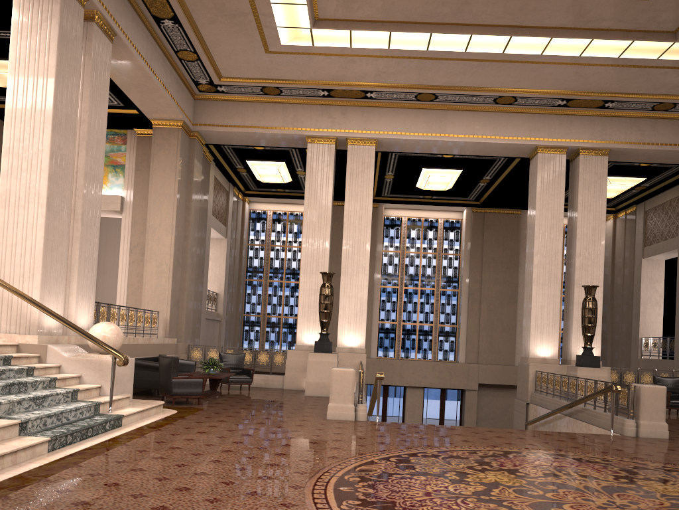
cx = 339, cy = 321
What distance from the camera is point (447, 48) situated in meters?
11.9

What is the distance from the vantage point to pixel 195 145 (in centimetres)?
1488

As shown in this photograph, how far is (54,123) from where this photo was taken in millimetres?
8407

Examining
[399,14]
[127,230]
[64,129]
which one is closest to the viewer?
[64,129]

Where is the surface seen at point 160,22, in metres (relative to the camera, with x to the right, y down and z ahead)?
(-3.48, -5.81, 11.37)

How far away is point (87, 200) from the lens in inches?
376

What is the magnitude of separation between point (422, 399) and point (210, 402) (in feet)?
38.5

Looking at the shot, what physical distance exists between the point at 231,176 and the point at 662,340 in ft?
49.4

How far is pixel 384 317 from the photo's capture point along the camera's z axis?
21919 mm

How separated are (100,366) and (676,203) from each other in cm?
1670

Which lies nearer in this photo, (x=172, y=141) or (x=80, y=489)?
(x=80, y=489)

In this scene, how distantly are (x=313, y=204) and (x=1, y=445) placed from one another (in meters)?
10.6

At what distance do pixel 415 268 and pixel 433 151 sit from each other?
706 centimetres

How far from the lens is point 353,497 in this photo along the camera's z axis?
468 cm

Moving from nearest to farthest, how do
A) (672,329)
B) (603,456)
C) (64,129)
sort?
(603,456)
(64,129)
(672,329)

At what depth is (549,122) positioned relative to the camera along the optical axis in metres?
14.4

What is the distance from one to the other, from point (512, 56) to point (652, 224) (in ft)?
31.3

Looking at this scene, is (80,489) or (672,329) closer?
(80,489)

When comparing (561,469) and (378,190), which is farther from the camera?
(378,190)

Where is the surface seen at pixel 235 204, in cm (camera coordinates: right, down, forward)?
(-365, -412, 2044)

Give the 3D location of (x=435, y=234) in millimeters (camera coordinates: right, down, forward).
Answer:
(3626, -3306, 21958)

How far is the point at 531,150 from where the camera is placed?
1489 centimetres

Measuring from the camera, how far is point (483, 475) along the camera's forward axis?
5751mm
